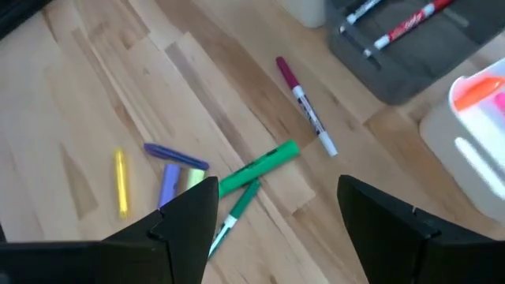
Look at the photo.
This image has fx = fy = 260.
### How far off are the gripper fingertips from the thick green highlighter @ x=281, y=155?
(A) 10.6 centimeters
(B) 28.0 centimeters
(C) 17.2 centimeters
(C) 17.2 centimeters

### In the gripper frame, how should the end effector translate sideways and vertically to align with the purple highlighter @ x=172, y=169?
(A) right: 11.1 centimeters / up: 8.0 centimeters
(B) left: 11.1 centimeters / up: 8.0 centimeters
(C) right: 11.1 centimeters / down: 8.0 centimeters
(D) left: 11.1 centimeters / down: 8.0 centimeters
(D) left: 11.1 centimeters / down: 8.0 centimeters

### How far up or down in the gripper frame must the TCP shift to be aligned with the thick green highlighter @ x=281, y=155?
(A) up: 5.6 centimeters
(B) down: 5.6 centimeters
(B) down: 5.6 centimeters

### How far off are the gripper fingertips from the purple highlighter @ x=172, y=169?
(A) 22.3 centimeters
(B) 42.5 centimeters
(A) 22.3 centimeters

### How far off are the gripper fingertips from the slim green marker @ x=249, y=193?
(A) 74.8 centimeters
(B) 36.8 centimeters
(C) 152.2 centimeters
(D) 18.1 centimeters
(D) 18.1 centimeters

